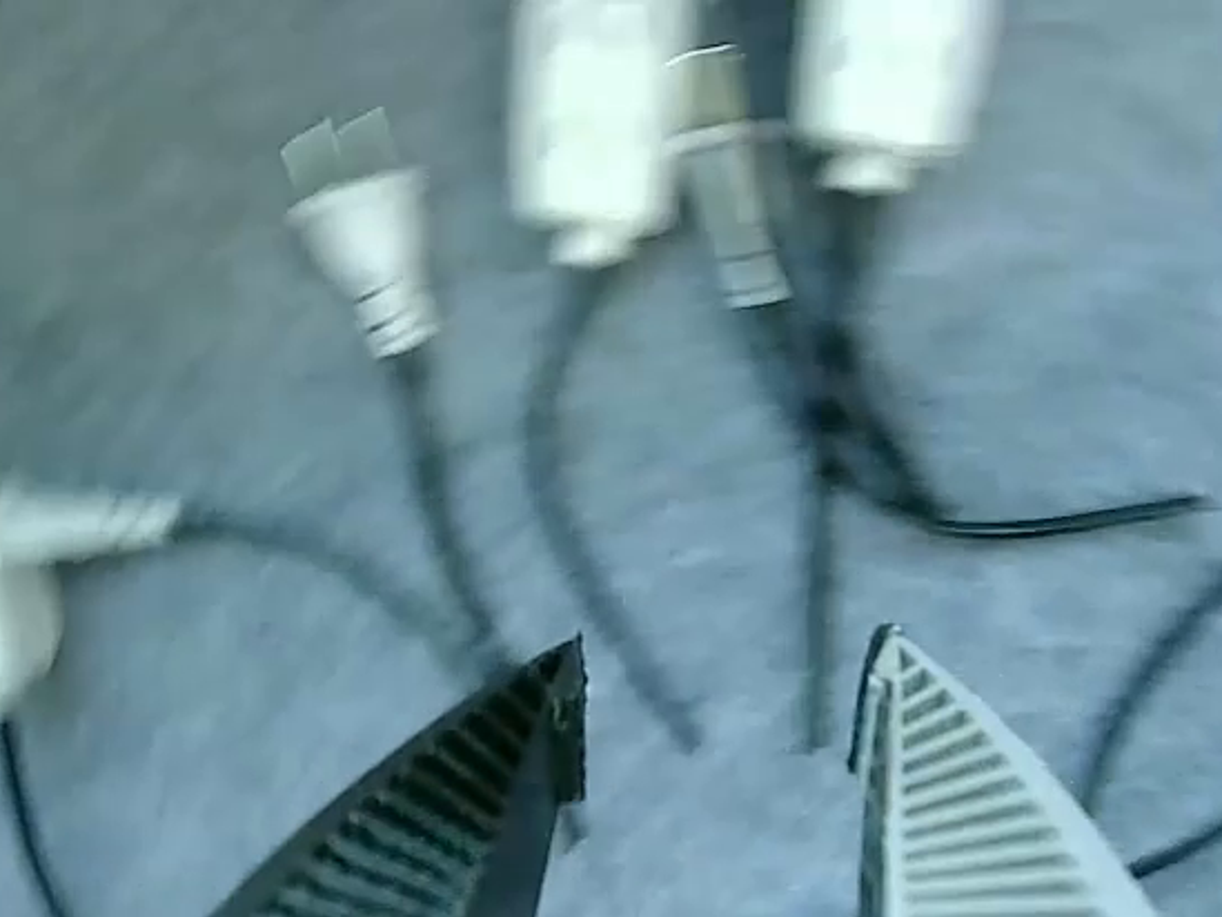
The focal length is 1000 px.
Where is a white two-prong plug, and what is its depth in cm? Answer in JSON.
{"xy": [359, 217], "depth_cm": 23.0}
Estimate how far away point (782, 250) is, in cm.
23.0
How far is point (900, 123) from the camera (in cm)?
20.7
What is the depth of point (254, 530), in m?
0.26
